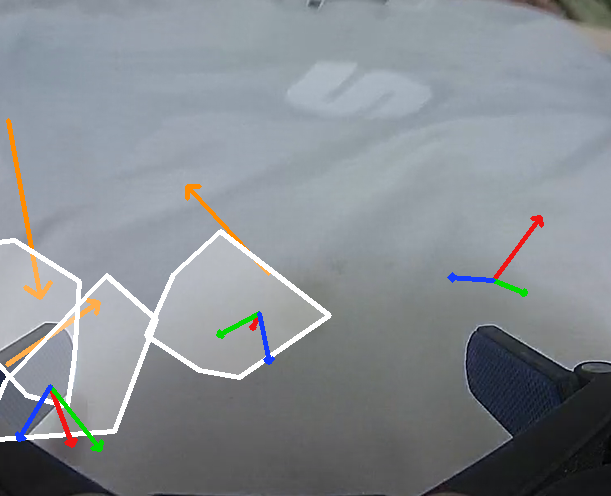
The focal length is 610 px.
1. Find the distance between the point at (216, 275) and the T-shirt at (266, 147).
Approx. 10.7cm.
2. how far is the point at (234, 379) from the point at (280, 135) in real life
Approx. 17.0cm.
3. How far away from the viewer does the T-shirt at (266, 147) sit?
Approx. 32.6cm.
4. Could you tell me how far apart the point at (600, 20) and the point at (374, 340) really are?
Approx. 121.4cm.
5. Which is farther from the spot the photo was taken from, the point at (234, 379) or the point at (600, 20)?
The point at (600, 20).
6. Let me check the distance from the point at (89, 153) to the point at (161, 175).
Approx. 4.1cm.
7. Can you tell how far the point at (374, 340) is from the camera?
Approx. 22.6cm.
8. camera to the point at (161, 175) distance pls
Approx. 29.4cm.
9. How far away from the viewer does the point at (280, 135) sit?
Approx. 33.7cm.
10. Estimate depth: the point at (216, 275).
Approx. 24.3cm.
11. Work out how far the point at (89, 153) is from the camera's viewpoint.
Approx. 29.7cm.
